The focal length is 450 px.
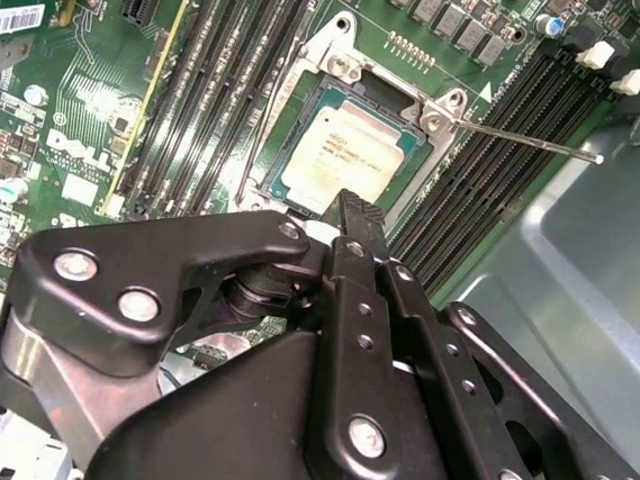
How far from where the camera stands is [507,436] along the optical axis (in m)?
0.08

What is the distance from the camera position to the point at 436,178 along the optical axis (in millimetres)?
203

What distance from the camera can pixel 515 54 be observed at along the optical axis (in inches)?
7.01

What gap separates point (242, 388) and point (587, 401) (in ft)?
0.44

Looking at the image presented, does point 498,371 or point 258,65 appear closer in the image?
point 498,371

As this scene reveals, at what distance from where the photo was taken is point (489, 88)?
7.25 inches

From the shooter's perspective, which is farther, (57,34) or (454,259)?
(454,259)

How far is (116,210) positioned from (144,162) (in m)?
0.02

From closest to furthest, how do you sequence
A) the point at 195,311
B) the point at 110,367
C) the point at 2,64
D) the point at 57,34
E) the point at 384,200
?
the point at 110,367 → the point at 195,311 → the point at 2,64 → the point at 57,34 → the point at 384,200

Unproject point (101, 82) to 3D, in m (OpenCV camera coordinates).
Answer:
(-0.086, -0.062, 0.174)

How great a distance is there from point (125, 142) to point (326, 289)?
0.13 meters

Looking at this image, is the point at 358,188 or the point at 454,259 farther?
the point at 454,259

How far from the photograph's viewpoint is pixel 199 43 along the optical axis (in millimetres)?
167

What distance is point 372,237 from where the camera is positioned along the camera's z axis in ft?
0.48

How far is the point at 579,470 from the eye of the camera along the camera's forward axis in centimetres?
8.6

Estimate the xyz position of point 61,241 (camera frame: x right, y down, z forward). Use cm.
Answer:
(-4.3, 0.0, 7.4)

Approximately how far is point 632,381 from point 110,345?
15.4cm

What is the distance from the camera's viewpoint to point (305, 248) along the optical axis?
115 millimetres

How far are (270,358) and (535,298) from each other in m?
0.15

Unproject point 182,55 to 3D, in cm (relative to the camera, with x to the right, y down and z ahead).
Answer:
(-5.2, -7.0, 16.8)

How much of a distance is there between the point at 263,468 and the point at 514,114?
7.08 inches

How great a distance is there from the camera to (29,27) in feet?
0.44

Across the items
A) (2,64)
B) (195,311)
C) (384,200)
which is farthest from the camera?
(384,200)
